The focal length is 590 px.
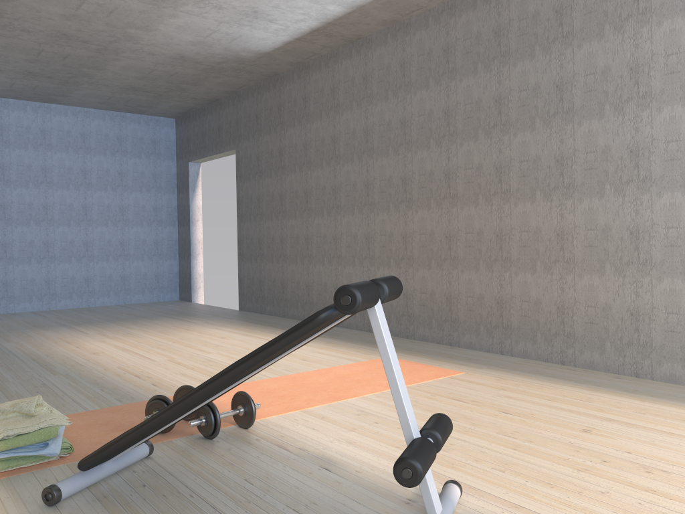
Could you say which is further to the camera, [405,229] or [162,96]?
[162,96]

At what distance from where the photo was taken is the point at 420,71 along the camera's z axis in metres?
4.99

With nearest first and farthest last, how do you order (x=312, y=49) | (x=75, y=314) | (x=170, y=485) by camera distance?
(x=170, y=485), (x=312, y=49), (x=75, y=314)

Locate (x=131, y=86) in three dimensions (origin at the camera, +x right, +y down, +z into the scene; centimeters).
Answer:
(-253, -205, 712)

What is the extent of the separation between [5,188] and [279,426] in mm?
6528

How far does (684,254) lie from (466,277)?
161 cm

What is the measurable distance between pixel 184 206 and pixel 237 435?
21.8 feet

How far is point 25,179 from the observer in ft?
25.5

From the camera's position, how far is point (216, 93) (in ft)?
24.7

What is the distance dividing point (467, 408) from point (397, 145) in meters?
2.82

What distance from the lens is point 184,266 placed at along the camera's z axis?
8901mm

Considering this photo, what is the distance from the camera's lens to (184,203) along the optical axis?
883 centimetres

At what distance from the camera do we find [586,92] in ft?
12.6

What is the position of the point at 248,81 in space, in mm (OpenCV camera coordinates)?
(-1113, -2071, 7023)

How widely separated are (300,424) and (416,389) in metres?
0.88

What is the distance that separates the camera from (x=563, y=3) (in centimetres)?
395

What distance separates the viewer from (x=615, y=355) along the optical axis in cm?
374

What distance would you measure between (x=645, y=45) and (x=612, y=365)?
197 centimetres

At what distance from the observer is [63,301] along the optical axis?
8074mm

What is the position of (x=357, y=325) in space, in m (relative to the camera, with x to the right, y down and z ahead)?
(0.15, 0.66, 5.74)

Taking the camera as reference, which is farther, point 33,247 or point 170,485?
point 33,247

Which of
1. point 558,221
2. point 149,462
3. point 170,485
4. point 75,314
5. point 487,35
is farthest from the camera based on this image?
point 75,314

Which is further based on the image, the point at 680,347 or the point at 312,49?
the point at 312,49
